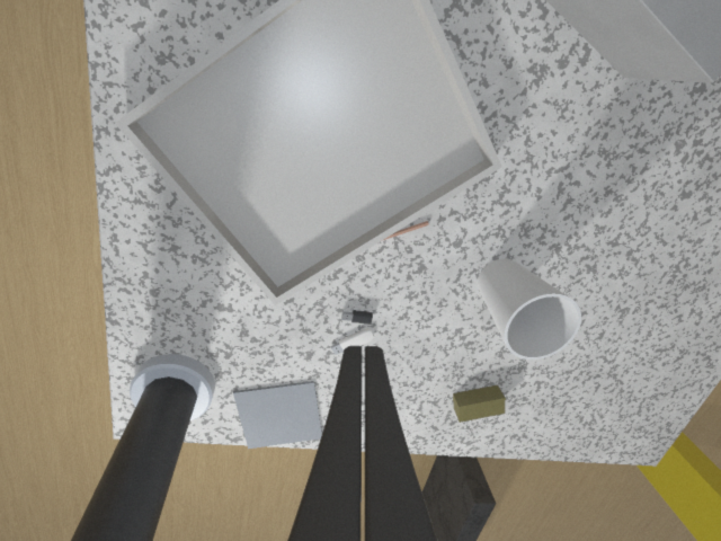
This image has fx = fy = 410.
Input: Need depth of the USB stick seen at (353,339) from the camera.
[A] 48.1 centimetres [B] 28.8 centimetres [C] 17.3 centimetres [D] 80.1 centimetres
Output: [A] 48.1 centimetres
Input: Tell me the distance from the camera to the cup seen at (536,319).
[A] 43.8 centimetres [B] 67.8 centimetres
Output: [A] 43.8 centimetres
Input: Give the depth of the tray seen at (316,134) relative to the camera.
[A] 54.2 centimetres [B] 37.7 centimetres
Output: [B] 37.7 centimetres
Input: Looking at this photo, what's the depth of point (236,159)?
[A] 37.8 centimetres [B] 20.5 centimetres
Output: [A] 37.8 centimetres
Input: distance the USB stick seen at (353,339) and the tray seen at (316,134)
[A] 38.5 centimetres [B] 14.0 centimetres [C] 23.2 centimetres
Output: [C] 23.2 centimetres
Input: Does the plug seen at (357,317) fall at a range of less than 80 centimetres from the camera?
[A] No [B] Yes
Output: [B] Yes
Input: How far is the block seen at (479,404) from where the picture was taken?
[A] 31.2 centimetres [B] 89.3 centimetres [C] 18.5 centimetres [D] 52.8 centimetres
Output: [D] 52.8 centimetres
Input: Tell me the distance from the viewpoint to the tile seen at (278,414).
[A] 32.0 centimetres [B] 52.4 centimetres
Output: [B] 52.4 centimetres
